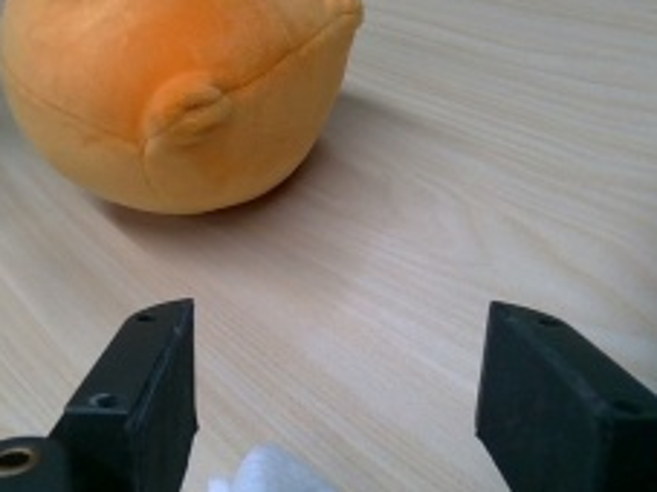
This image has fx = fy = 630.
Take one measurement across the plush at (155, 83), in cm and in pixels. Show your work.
Real size ≈ 12.6 cm
Edge pixels: (4, 83), (340, 83)
Apparent size = 340 - 4 = 336 px
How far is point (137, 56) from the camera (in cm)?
20.3
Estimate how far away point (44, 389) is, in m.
0.229
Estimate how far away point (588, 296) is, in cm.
20.3
